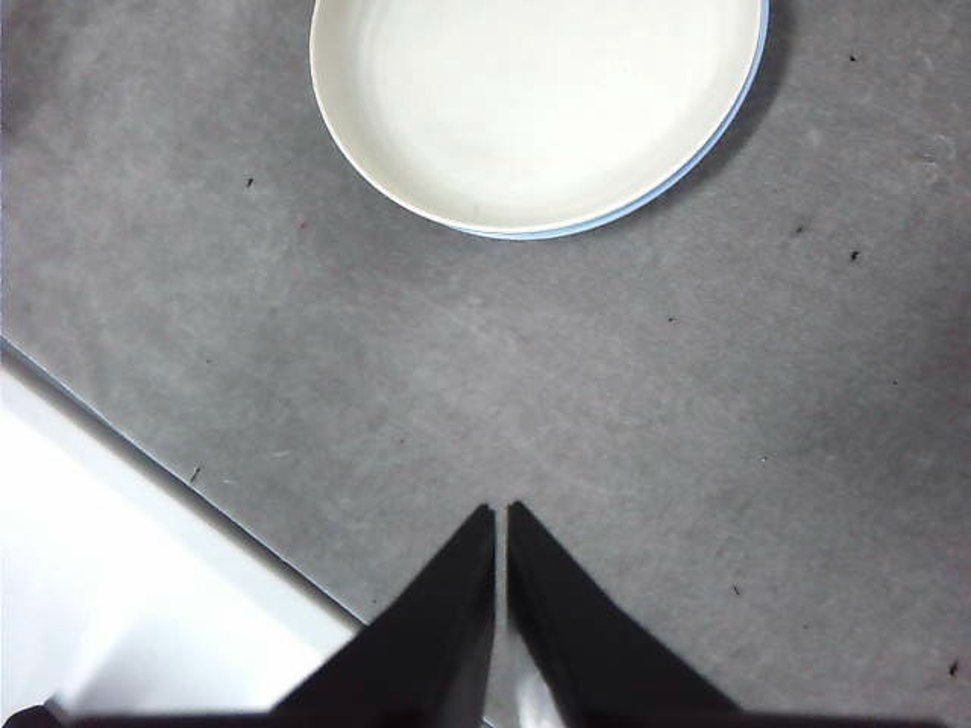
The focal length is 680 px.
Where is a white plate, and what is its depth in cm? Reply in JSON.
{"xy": [504, 117], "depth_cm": 33.5}
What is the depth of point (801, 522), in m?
0.280
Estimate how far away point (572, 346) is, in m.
0.315
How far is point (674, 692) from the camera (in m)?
0.068
